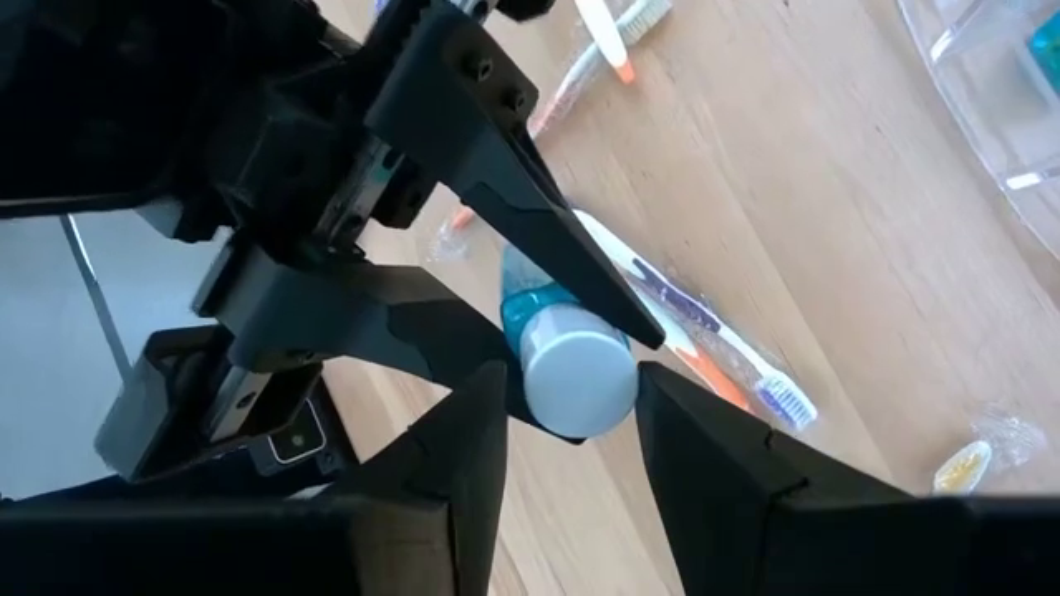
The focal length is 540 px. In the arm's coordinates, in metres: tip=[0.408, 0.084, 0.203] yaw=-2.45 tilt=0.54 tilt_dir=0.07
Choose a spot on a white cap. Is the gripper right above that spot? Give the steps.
White cap: at (577, 384)
Going straight down, the gripper lands at: (580, 385)
Error right in the picture ≈ 0.000 m
Error up in the picture ≈ 0.000 m
Picture right, in the arm's axes = (cos(yaw), sin(yaw)) = (cos(-2.45), sin(-2.45)) = (-0.770, -0.638)
Picture up, in the arm's axes = (-sin(yaw), cos(yaw)) = (0.638, -0.770)
Move = error right · picture right + error up · picture up = 0.000 · (-0.770, -0.638) + 0.000 · (0.638, -0.770) = (0.000, 0.000) m
Goal = tip + move = (0.408, 0.084) + (0.000, 0.000) = (0.408, 0.084) m
Distance to move = √(0.000² + 0.000²) = 0.000 m
Lined up (within 0.02 m)? 0.000 < 0.02, so yes
